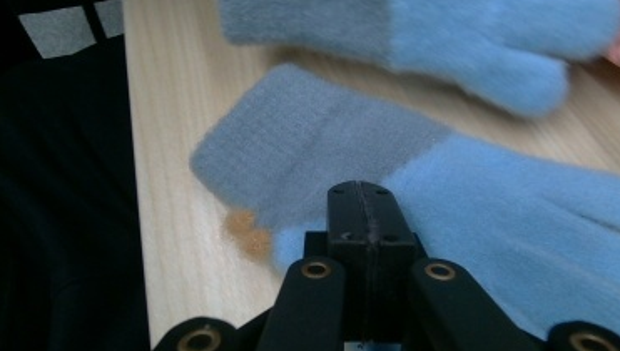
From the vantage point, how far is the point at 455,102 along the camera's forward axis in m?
0.131

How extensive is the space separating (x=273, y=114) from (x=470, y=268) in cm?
7.6

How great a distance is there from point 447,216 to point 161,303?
93 millimetres

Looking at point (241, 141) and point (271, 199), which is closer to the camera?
point (271, 199)

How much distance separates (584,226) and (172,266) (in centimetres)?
12.0

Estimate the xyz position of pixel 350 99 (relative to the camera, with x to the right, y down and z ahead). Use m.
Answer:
(0.013, -0.024, 0.115)

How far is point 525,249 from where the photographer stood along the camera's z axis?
0.084 m

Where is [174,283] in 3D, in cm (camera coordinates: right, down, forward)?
(-4.5, 3.6, 12.0)

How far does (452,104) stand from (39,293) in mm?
229

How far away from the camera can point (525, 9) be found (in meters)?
0.108

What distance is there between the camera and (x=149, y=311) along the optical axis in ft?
0.385

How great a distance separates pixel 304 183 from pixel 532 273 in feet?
0.197

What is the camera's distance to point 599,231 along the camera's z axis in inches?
3.32

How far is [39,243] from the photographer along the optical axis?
213mm

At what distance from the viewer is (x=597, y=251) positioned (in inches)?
3.24

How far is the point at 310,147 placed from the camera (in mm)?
108

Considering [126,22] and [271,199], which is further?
[126,22]

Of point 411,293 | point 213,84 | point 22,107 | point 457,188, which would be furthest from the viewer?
point 22,107

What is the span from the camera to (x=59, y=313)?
194mm

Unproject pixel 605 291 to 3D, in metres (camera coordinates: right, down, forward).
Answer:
(0.065, 0.026, 0.077)

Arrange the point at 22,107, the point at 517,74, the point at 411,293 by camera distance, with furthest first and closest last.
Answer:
1. the point at 22,107
2. the point at 517,74
3. the point at 411,293

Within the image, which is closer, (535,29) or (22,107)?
(535,29)

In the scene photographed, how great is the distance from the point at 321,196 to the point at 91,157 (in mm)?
210
